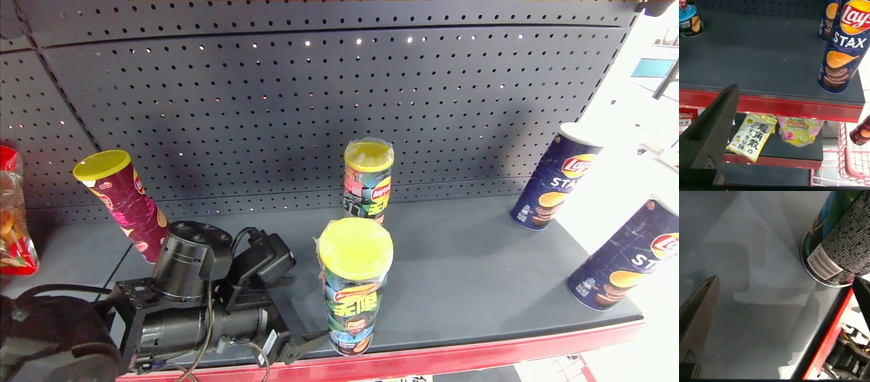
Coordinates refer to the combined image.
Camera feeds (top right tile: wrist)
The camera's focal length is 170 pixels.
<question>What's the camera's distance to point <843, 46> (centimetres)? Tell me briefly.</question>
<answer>The distance from the camera to point <843, 46> is 25.7 cm.</answer>
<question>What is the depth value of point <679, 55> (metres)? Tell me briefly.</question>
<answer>The estimated depth of point <679, 55> from the camera is 0.415 m.</answer>
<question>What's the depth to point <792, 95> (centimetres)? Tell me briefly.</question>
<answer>The camera is separated from point <792, 95> by 33.9 cm.</answer>
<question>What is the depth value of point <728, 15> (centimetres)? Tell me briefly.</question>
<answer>Point <728, 15> sits 52.1 cm from the camera.</answer>
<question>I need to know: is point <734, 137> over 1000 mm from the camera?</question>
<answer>nope</answer>
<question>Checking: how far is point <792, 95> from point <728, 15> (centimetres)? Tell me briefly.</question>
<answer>Going straight from point <792, 95> to point <728, 15> covers 34.1 cm.</answer>
